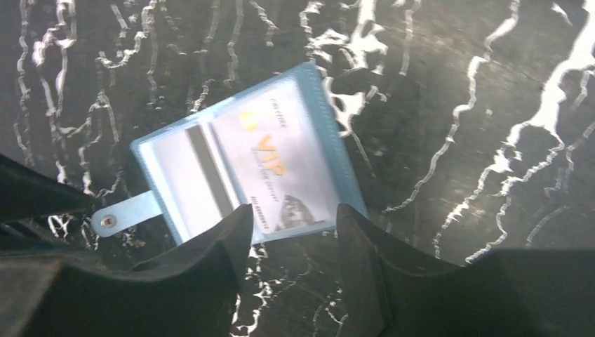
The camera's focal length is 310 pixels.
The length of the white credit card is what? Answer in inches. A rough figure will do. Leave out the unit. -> 4
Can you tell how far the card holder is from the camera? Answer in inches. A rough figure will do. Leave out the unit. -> 8
